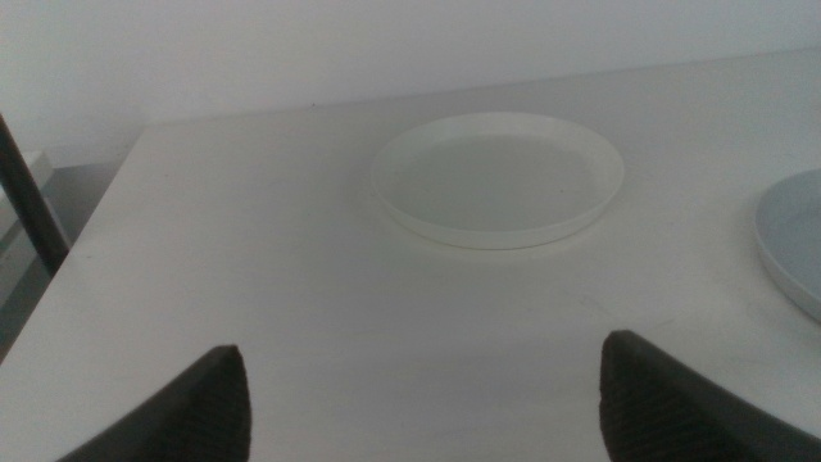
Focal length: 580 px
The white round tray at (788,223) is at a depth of 37 cm.
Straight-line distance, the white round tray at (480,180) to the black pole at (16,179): 33 cm.
